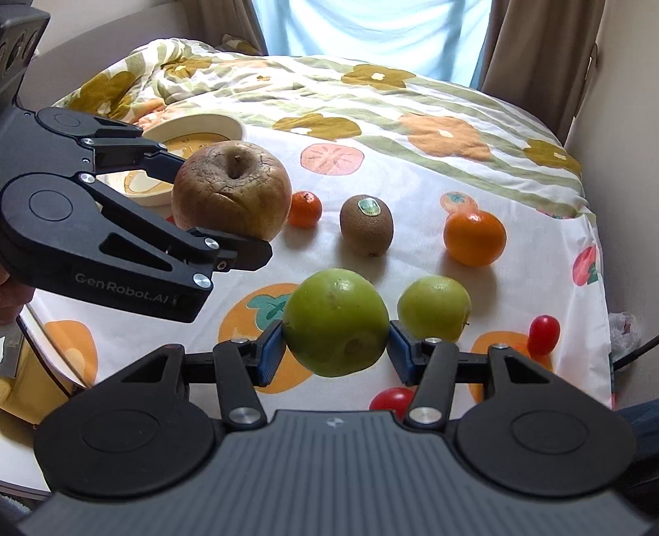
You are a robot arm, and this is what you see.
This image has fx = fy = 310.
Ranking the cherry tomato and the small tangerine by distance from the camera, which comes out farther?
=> small tangerine
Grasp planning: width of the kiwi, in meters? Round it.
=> 0.05
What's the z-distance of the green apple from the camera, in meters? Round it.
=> 0.12
